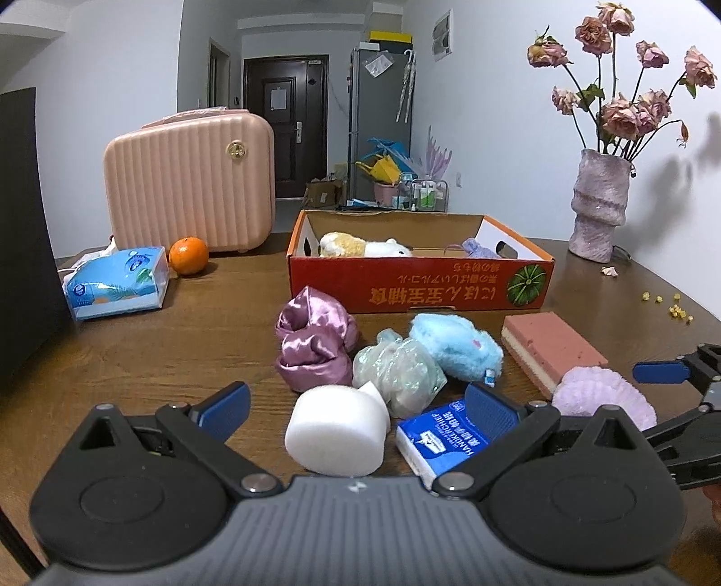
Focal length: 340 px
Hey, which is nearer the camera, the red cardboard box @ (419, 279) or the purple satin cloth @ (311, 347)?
the purple satin cloth
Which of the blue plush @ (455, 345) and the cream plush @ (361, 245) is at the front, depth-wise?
the blue plush
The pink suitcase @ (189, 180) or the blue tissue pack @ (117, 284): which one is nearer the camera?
the blue tissue pack
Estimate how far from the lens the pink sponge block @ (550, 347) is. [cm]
27 centimetres
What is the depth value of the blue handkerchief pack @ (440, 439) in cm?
20 centimetres
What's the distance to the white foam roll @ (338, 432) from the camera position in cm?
17 centimetres
